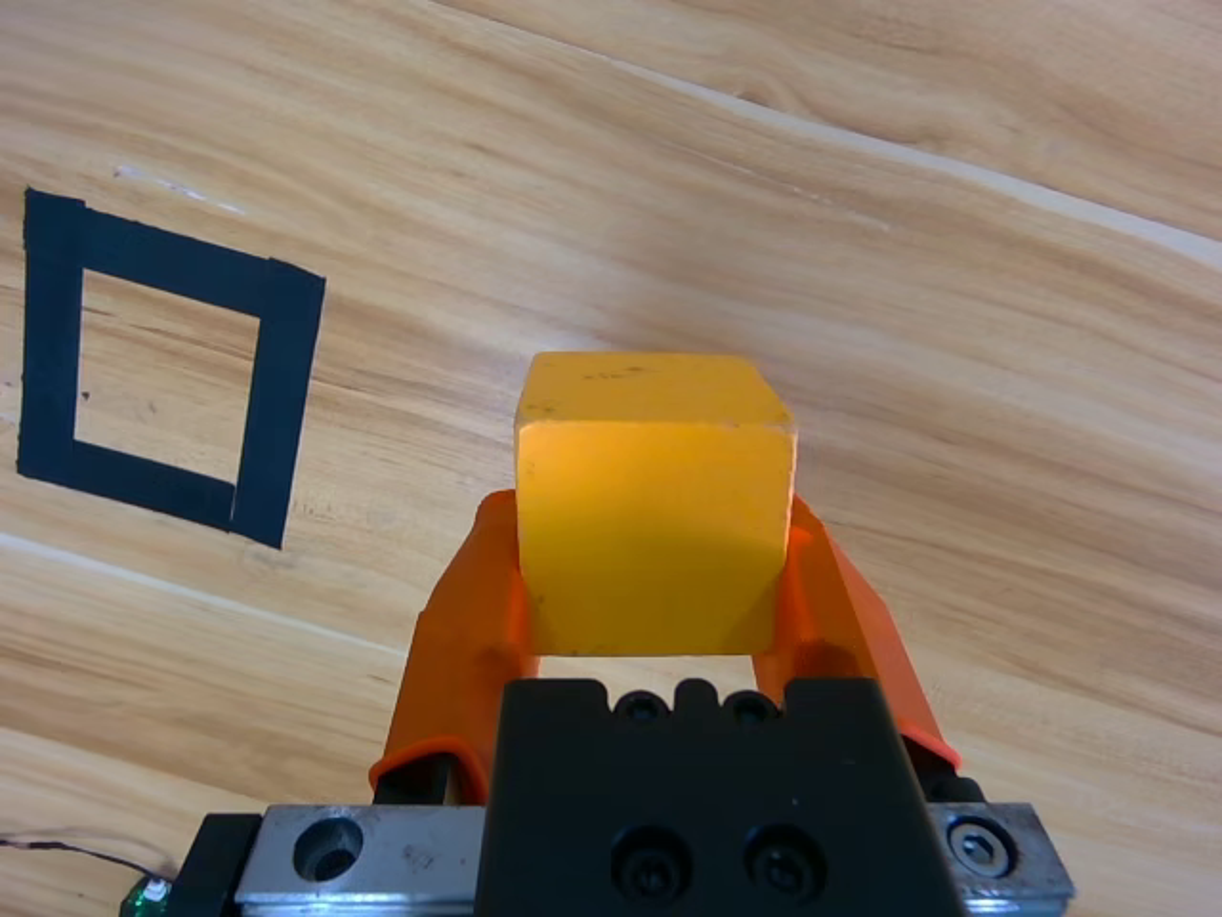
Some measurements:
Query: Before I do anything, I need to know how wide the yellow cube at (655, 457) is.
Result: About 4.2 centimeters
